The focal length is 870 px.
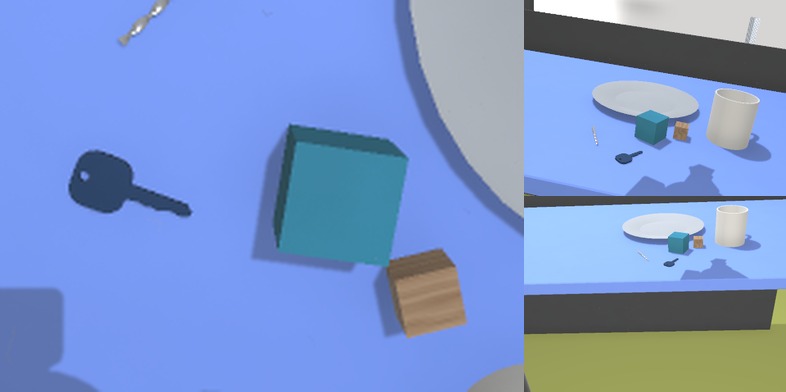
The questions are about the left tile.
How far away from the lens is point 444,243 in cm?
37.2

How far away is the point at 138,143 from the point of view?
0.357m

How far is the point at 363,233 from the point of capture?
0.325 metres

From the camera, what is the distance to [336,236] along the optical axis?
0.325 meters

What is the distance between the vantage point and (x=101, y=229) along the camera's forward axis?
36.5cm
